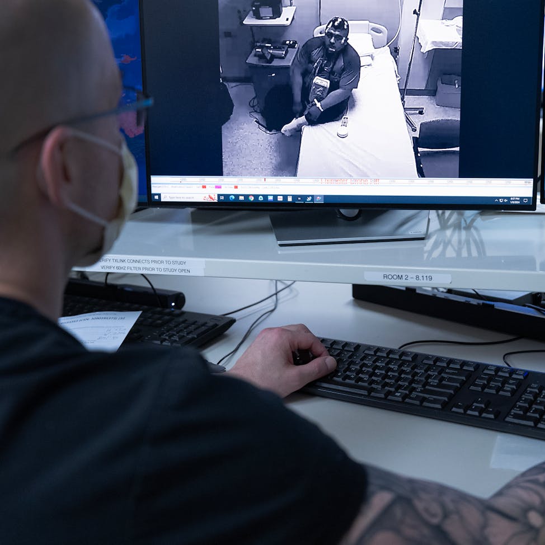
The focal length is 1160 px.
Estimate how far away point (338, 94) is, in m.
1.639
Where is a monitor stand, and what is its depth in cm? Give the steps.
Pixel: (348, 225)
Edge pixels: (272, 227), (428, 224)
Span in the image = sqrt((428 - 272)^2 + (227 - 224)^2) = 156 px
True span: about 23.4 cm
Distance from the camera = focal length * true span / span in the image = 1160 * 23.4 / 156 = 174.0 cm
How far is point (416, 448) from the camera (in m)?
1.423
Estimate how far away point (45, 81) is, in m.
1.067
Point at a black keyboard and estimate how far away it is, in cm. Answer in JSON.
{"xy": [459, 391], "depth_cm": 151.7}
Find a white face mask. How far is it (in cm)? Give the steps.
Pixel: (123, 196)
Edge pixels: (97, 261), (122, 139)
Span in the image = sqrt((122 - 97)^2 + (261 - 139)^2) = 125 px
True span: about 12.8 cm
Distance from the camera = focal length * true span / span in the image = 1160 * 12.8 / 125 = 118.8 cm
